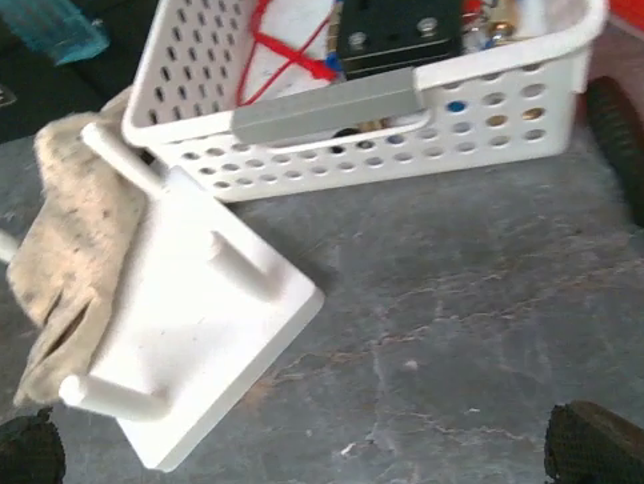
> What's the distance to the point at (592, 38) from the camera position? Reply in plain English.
18.1 centimetres.
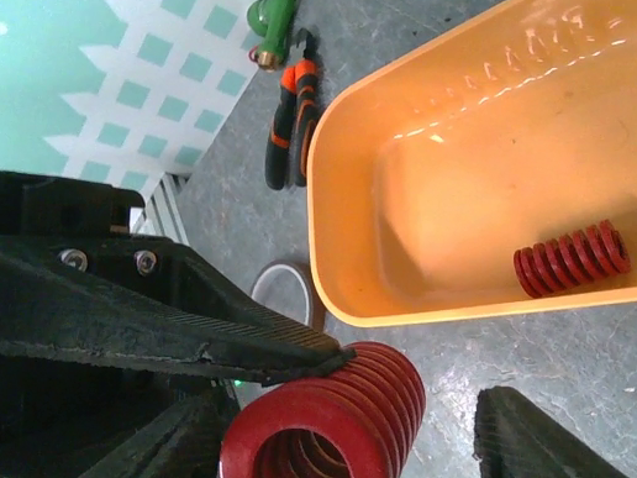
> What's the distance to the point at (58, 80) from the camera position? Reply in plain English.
51.0 centimetres.
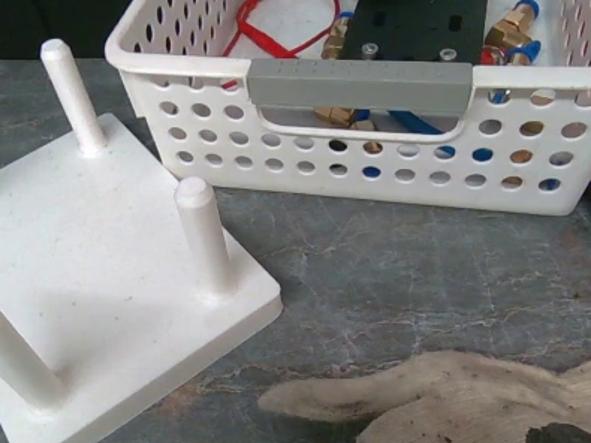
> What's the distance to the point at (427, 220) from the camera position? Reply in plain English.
27.5 centimetres.
